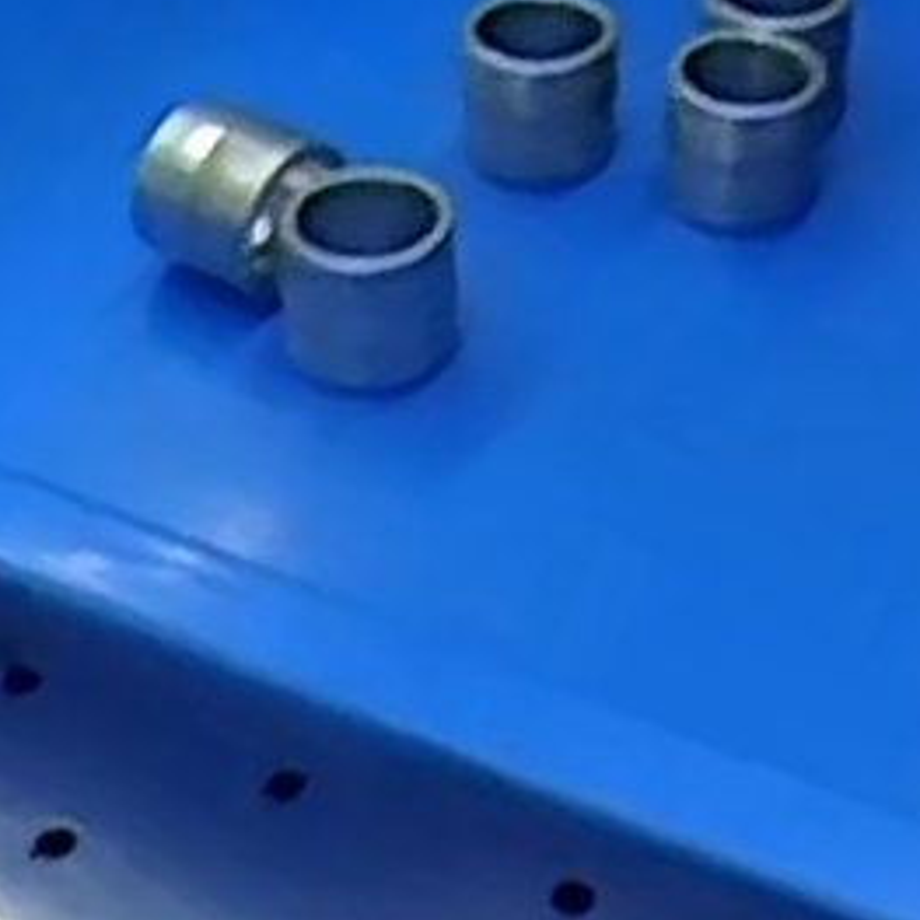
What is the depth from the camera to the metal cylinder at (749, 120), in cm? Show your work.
Edge pixels: (747, 30), (747, 237)
Physical size parallel to the image plane ~ 3.3 cm
Size in pixels = 237 - 30 = 207 px
Focal length ~ 2620 px
Distance = focal length * physical size / size in pixels = 2620 * 3.3 / 207 = 41.8 cm
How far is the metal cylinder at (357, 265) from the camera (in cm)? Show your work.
Edge pixels: (367, 164), (367, 395)
Physical size parallel to the image plane ~ 3.4 cm
Size in pixels = 395 - 164 = 231 px
Distance = focal length * physical size / size in pixels = 2620 * 3.4 / 231 = 38.6 cm
